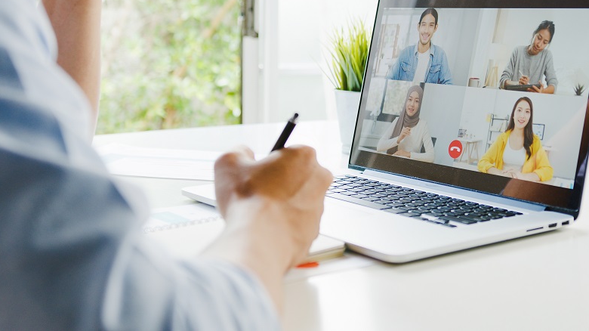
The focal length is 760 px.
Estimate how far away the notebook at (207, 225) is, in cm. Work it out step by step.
Edge pixels: (150, 234), (342, 242)
True span ≈ 18.5 cm
Span in the image = sqrt((342 - 150)^2 + (242 - 234)^2) = 192 px
Distance = focal length * true span / span in the image = 760 * 18.5 / 192 = 73.2 cm
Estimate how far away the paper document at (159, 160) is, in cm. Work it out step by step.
Edge pixels: (97, 150), (216, 159)
True span ≈ 17.8 cm
Span in the image = sqrt((216 - 97)^2 + (159 - 150)^2) = 119 px
Distance = focal length * true span / span in the image = 760 * 17.8 / 119 = 113.7 cm
